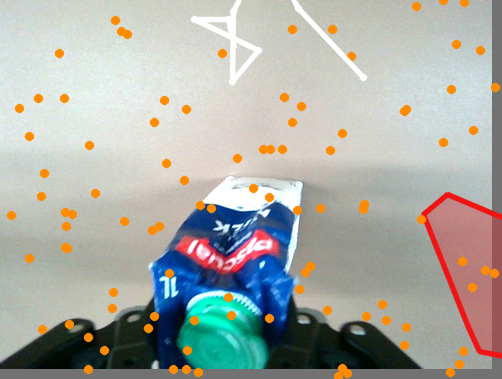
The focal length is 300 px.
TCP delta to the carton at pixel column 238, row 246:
Right by 1 cm, up by 4 cm, back by 3 cm.
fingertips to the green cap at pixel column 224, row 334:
6 cm.
